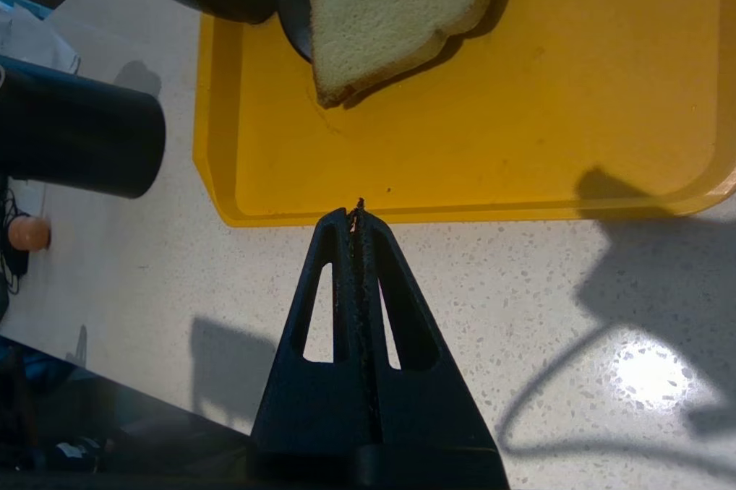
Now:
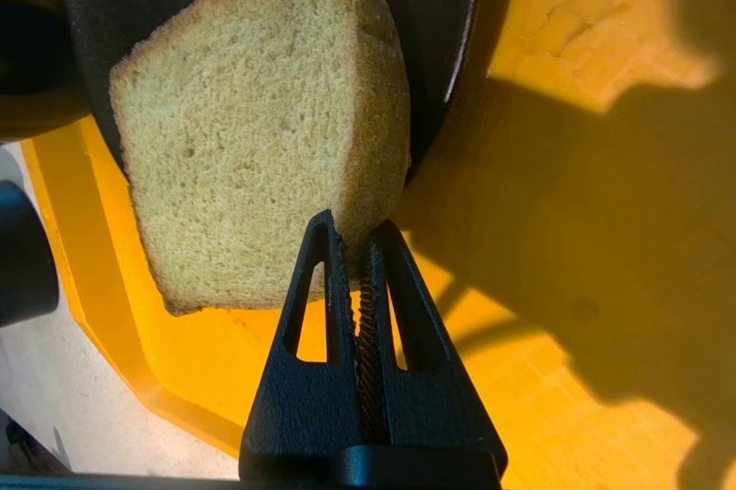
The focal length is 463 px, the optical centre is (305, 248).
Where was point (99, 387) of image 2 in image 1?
[168, 248]
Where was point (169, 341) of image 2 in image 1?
[263, 174]
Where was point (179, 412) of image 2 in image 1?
[257, 221]
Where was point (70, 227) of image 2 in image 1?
[214, 97]
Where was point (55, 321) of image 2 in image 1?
[141, 204]
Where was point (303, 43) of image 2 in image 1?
out of view
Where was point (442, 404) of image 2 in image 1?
on the gripper
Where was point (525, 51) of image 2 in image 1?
out of view
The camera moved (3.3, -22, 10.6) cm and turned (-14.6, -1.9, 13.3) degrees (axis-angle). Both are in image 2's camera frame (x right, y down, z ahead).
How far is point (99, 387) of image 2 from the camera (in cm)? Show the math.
Match in image 1: (168, 248)
Lens distortion: small
With the camera's turn undone = (168, 248) rotated by (14.6, 1.9, -13.3) degrees = (171, 160)
Parallax in y = 160 − 387 = -227 px
Pixels from centre = 160 − 248 = -88 px
Depth = (focal length × move down − pixels from centre × move ahead) ÷ parallax = (463 × (-22) − (-88) × 10.6) ÷ (-227) = (-10186 − (-932.8)) ÷ (-227) = -9253.2 ÷ (-227) = 40.8 cm
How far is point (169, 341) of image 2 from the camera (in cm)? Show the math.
Match in image 1: (263, 174)
Lens distortion: small
With the camera's turn undone = (263, 174) rotated by (14.6, 1.9, -13.3) degrees = (244, 58)
Parallax in y = 58 − 341 = -283 px
Pixels from centre = 58 − 248 = -190 px
Depth = (focal length × move down − pixels from centre × move ahead) ÷ parallax = (463 × (-22) − (-190) × 10.6) ÷ (-283) = (-10186 − (-2014)) ÷ (-283) = -8172 ÷ (-283) = 28.9 cm
